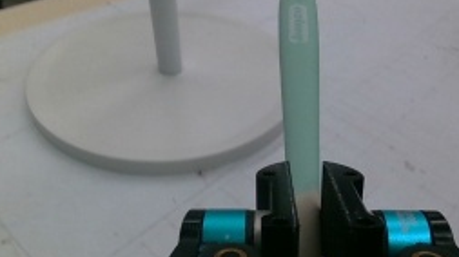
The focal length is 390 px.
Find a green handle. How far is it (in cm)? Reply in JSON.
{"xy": [302, 161], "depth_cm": 10.7}
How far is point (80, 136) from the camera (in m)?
0.251
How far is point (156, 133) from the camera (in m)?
0.261
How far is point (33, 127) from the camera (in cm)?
27.0
